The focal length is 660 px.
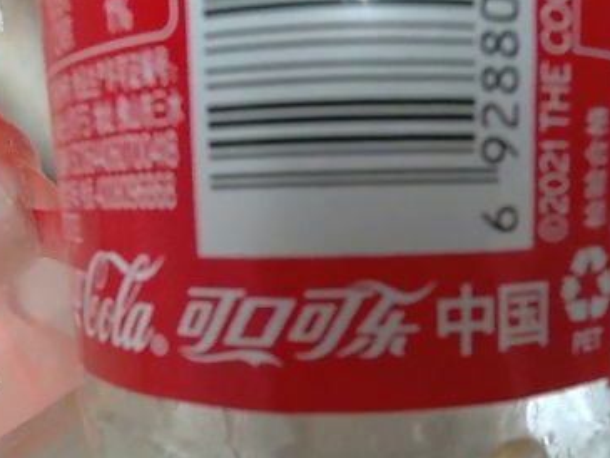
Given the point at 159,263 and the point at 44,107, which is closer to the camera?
the point at 159,263

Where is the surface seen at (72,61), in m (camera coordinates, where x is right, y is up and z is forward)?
(-0.020, 0.015, 0.062)

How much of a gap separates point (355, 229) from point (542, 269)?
16 millimetres

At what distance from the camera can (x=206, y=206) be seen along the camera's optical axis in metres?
0.054

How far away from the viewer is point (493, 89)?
5.1cm

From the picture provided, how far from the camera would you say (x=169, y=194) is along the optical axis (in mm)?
55

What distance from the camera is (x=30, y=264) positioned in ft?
0.437

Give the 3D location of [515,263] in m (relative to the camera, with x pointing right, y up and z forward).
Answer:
(0.017, -0.003, 0.053)

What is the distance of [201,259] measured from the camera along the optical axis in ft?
0.179

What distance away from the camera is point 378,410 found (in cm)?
5.2

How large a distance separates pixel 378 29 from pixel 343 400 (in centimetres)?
2.9

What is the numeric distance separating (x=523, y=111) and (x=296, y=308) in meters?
0.024

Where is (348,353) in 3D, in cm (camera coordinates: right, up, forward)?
(0.3, -1.0, 5.2)

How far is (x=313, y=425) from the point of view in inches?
2.07

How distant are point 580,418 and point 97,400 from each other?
1.79 inches

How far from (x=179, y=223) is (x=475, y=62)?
0.027 meters

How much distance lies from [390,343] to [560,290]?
0.016m

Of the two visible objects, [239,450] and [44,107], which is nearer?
[239,450]

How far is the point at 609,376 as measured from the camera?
0.190 feet

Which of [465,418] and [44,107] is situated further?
[44,107]

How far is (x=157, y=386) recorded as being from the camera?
58 millimetres
